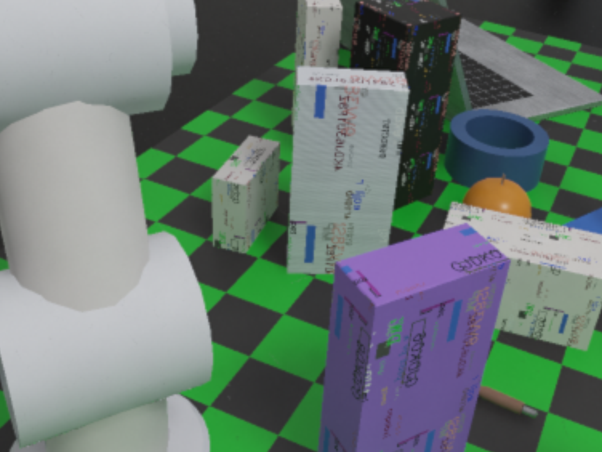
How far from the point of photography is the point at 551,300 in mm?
595

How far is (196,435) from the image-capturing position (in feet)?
1.600

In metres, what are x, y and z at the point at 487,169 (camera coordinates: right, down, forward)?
(0.195, -0.059, 0.786)

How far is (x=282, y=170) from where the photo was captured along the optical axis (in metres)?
0.818

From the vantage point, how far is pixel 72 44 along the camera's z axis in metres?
0.337

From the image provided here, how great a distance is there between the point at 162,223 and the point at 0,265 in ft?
0.458

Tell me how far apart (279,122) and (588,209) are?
1.198 ft

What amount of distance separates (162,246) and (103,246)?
46 mm

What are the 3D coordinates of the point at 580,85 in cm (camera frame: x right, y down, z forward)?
(38.5, -19.3, 102.2)

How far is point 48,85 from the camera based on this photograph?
341 mm

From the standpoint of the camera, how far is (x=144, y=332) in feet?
1.284

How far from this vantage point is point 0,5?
0.323 meters

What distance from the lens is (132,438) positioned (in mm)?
433

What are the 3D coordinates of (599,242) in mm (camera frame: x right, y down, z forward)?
(243, 14, 607)

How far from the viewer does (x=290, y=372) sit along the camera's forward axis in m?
0.581
